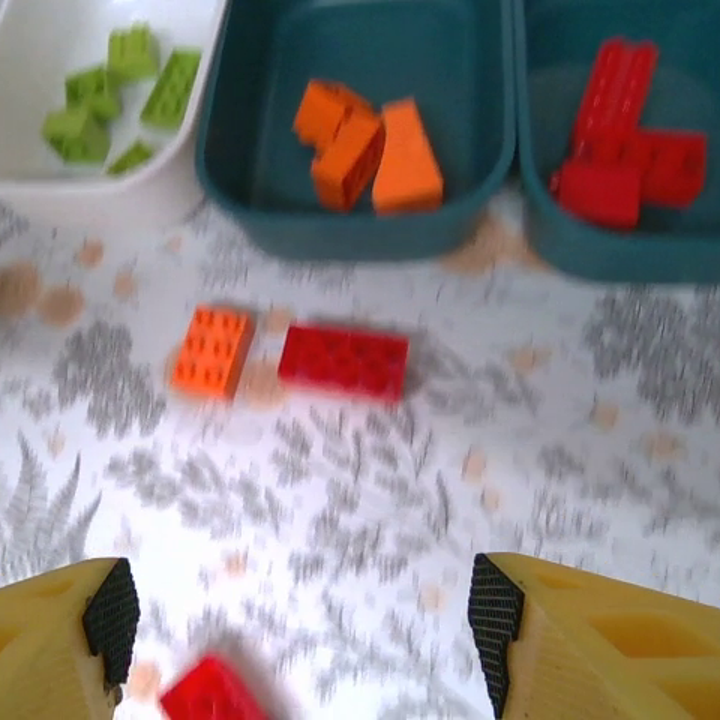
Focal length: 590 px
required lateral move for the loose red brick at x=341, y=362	right
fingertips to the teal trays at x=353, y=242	237 millimetres
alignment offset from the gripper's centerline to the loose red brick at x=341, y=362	23 millimetres right and 58 millimetres down
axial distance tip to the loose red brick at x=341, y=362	205 millimetres
